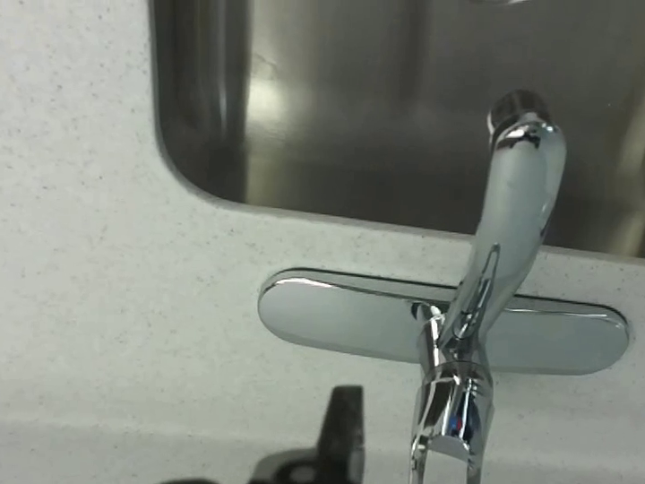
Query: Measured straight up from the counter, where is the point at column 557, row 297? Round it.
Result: 0 inches
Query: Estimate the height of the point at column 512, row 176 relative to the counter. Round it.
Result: 6 inches
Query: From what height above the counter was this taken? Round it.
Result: 14 inches
